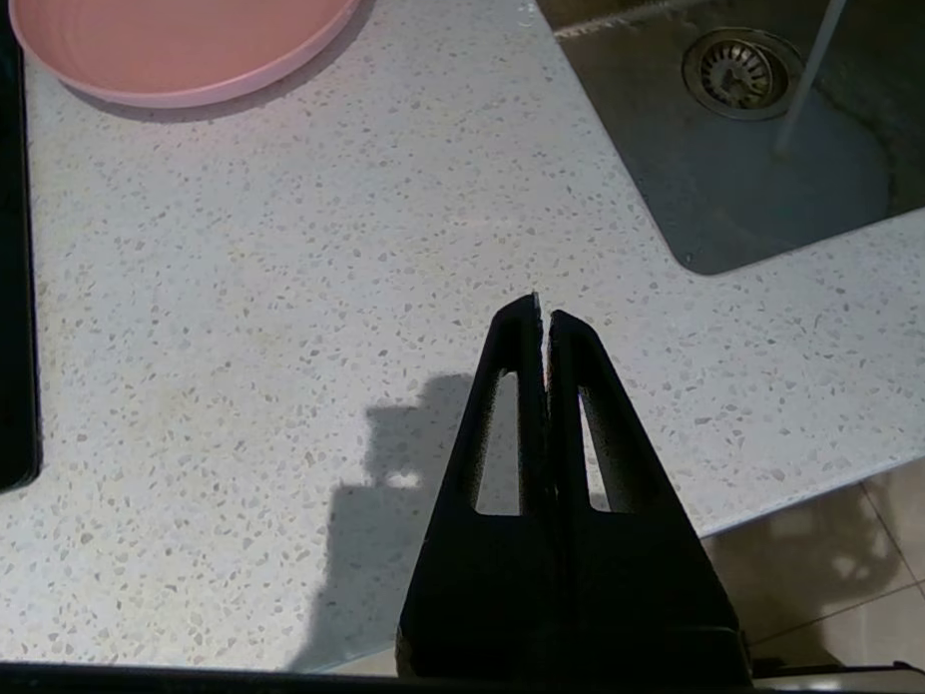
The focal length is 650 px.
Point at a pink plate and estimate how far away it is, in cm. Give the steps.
Pixel: (160, 44)
Edges: (21, 44), (327, 44)
Span in pixels = 327 - 21 = 306 px
Physical span: about 15.3 cm
Depth = focal length * physical span / span in pixels = 650 * 15.3 / 306 = 32.5 cm
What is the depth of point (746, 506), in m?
0.26
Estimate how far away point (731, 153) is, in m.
0.58
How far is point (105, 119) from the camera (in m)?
0.34
